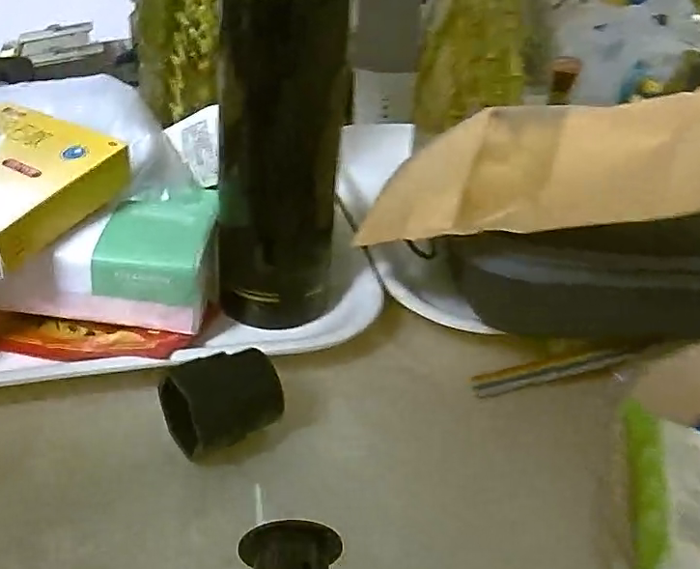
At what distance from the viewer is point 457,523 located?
306mm

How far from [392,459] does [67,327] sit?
19.6 cm

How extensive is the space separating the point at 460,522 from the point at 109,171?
10.03 inches

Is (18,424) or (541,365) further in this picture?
(541,365)

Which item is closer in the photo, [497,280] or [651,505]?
[651,505]

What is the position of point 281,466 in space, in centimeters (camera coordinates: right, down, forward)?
(-3.2, 8.4, 32.7)

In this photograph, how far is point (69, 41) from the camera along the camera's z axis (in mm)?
826

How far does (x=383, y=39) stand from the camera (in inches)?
30.22

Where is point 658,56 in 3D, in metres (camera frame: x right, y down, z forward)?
(0.244, -0.191, 0.524)

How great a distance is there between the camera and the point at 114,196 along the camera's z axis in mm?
388

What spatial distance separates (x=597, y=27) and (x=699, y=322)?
13.07 inches

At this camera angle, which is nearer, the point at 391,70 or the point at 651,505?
the point at 651,505

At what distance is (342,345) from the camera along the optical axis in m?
0.405

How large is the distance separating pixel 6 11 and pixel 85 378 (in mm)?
753

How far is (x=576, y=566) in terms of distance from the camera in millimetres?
288

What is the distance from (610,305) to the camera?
0.370m

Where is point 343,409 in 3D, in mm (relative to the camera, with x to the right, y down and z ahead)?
(-3, 63, 362)

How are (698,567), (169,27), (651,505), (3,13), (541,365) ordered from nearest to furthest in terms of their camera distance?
(698,567)
(651,505)
(541,365)
(169,27)
(3,13)

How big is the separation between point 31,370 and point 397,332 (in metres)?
0.204

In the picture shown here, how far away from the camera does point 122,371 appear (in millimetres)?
350

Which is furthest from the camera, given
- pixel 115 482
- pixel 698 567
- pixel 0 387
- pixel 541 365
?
pixel 541 365

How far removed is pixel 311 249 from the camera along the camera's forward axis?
39.2cm

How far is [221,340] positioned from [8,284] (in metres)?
0.123
